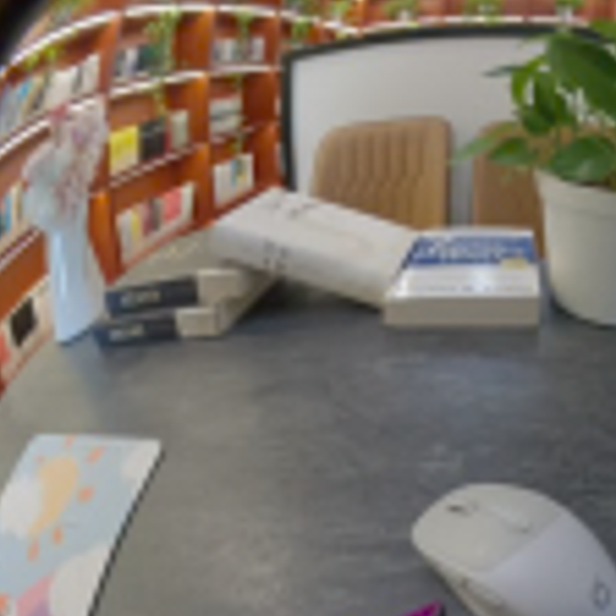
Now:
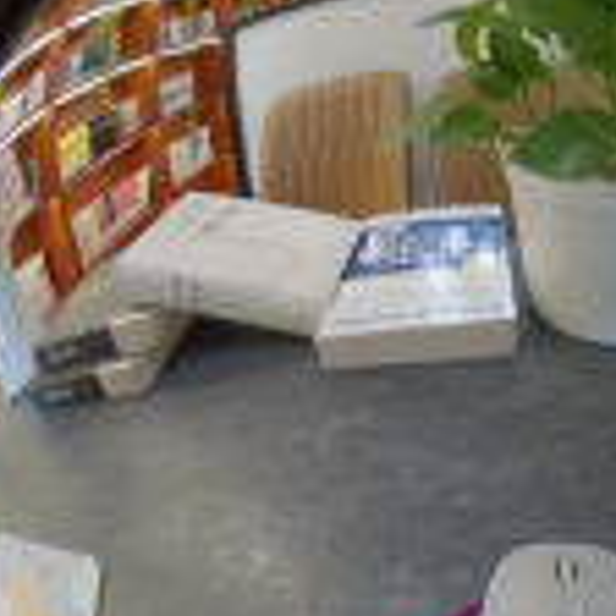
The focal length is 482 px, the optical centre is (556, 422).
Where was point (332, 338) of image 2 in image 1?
[396, 299]
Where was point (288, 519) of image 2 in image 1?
[350, 414]
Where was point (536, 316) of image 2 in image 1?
[557, 306]
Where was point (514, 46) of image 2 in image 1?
[551, 97]
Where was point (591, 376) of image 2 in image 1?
[595, 344]
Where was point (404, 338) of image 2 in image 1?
[453, 306]
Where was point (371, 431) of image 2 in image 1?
[422, 365]
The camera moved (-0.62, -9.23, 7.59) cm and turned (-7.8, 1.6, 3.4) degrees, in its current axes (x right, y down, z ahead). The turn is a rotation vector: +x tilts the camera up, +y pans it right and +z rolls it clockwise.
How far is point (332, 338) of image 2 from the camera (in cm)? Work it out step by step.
In image 1: (396, 299)
Lens distortion: too large to triangulate
Depth by eye ≈ 29.8 cm
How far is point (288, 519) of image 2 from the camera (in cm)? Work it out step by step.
In image 1: (350, 414)
Lens distortion: too large to triangulate
Depth by eye ≈ 23.0 cm
